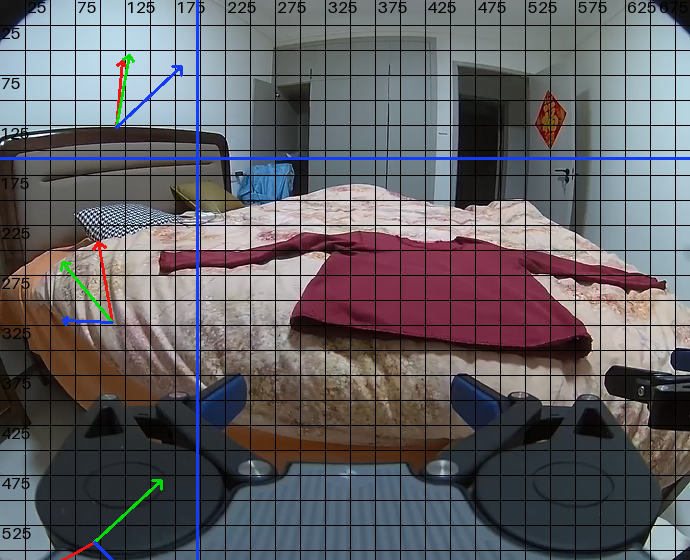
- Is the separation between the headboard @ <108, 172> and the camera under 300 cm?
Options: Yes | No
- Yes
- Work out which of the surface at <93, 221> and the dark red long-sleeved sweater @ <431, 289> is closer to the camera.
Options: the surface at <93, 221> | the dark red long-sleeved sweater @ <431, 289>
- the dark red long-sleeved sweater @ <431, 289>
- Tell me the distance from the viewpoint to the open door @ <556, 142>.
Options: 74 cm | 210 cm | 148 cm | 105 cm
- 210 cm
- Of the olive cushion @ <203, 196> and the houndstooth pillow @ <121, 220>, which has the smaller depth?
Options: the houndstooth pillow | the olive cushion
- the houndstooth pillow
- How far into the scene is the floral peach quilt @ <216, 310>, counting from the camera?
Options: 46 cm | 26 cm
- 46 cm
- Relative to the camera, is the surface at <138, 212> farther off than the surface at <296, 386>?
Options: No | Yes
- Yes
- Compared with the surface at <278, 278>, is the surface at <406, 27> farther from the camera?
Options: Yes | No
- Yes
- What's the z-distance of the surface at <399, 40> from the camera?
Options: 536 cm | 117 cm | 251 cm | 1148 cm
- 251 cm
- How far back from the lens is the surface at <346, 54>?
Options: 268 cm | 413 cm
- 268 cm
